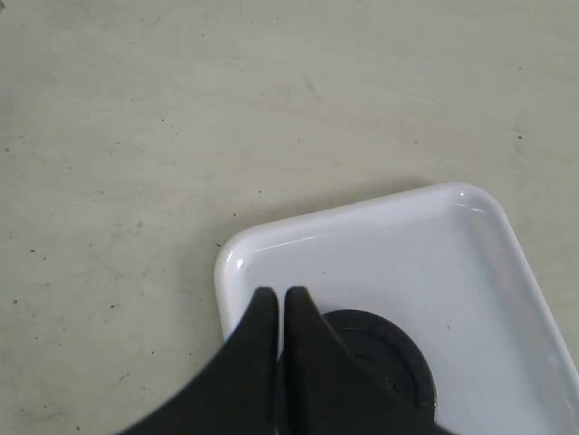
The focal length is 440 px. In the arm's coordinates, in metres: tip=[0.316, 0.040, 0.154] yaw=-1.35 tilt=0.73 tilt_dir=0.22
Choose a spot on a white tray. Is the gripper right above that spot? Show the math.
White tray: at (429, 258)
Where the gripper would land: (279, 348)
Offset right in the picture ≈ 0.097 m
Offset up in the picture ≈ 0.057 m
Picture right, in the arm's axes = (cos(yaw), sin(yaw)) = (cos(-1.35), sin(-1.35)) = (0.219, -0.976)
Picture up, in the arm's axes = (-sin(yaw), cos(yaw)) = (0.976, 0.219)
Move = offset right × picture right + offset up × picture up = 0.097 × (0.219, -0.976) + 0.057 × (0.976, 0.219) = (0.077, -0.082) m
New position = tip + move = (0.316, 0.040) + (0.077, -0.082) = (0.393, -0.042) m
Distance to move = √(0.077² + (-0.082)²) = 0.112 m
Lined up (within 0.02 m)? 0.112 ≥ 0.02, so no
